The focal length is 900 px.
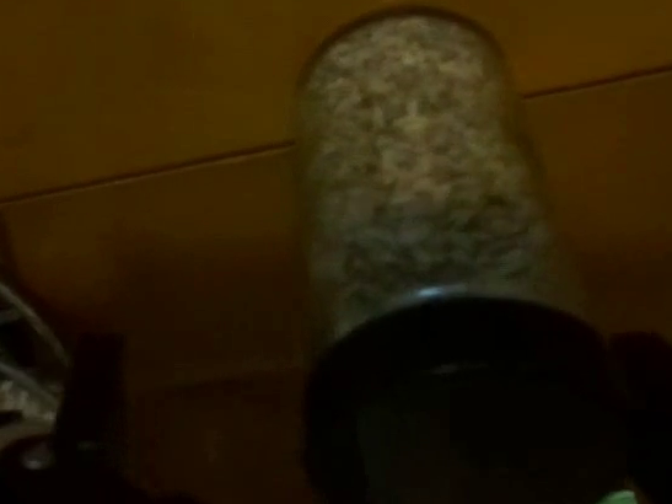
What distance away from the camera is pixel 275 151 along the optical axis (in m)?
0.20

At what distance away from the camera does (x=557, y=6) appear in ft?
0.59

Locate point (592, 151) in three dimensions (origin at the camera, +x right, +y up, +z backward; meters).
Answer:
(0.054, 0.022, -0.204)

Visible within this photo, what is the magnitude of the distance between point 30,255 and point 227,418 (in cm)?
8.3

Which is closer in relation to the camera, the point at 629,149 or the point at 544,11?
the point at 544,11

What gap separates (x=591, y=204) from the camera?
0.706ft

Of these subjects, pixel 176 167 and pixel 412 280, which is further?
pixel 176 167

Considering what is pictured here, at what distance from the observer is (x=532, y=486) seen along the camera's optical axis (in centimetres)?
14.3

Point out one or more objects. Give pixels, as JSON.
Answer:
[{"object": "clear cylindrical glass jar", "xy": [423, 167]}]

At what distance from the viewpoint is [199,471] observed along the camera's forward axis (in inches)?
11.22

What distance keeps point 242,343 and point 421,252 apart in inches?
4.40

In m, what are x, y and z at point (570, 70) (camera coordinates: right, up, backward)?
(0.046, 0.036, -0.190)

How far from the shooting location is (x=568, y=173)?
0.684ft

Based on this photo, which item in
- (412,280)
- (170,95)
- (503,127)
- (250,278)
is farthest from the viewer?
(250,278)

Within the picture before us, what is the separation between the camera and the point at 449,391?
0.13 metres

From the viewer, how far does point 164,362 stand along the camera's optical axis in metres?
0.25

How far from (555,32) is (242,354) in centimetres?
11.8

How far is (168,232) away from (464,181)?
0.289 feet
